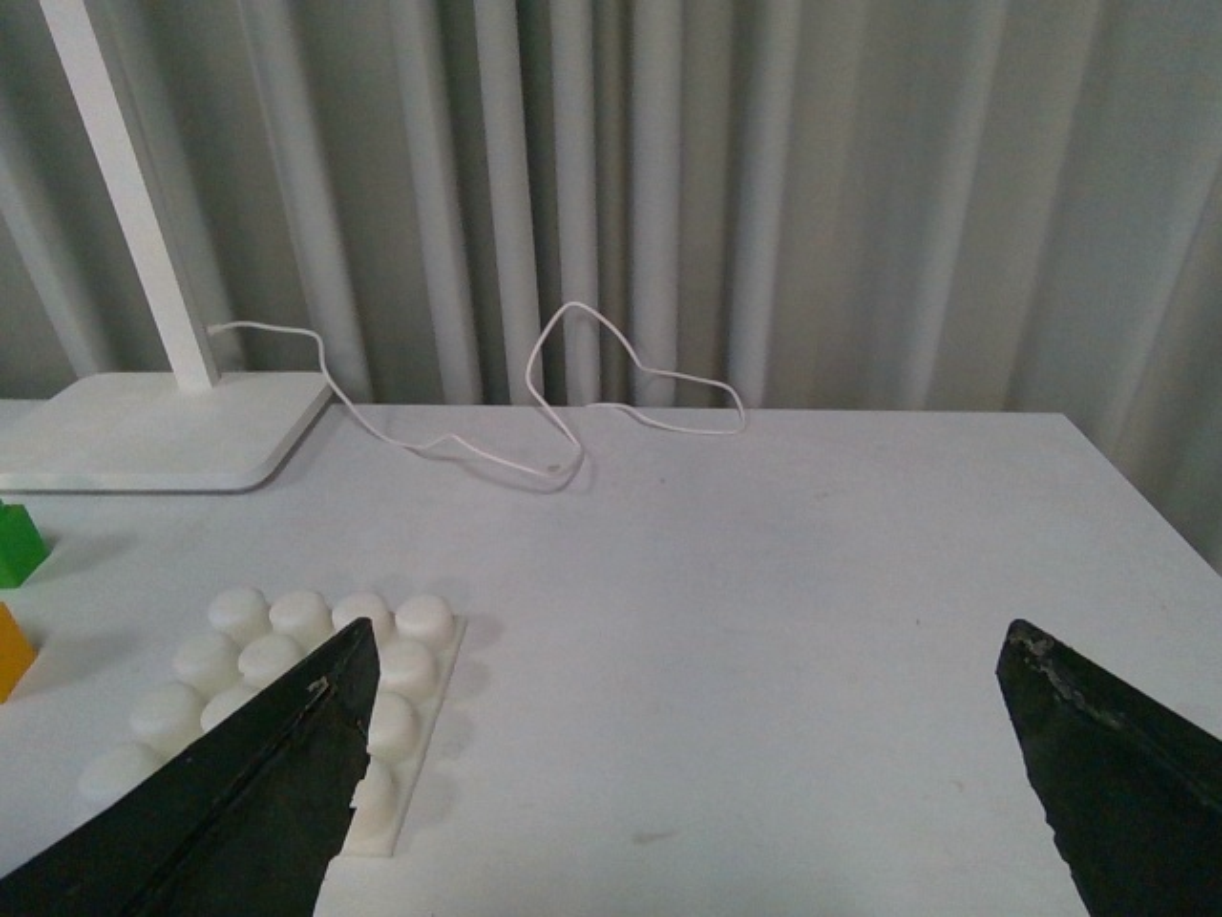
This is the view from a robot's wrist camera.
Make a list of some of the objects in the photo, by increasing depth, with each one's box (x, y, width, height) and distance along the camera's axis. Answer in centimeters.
white egg tray: [78, 588, 388, 268]; 35.6 cm
orange block: [0, 602, 36, 101]; 35.8 cm
green block: [0, 502, 50, 86]; 42.3 cm
white desk lamp: [0, 0, 330, 491]; 54.3 cm

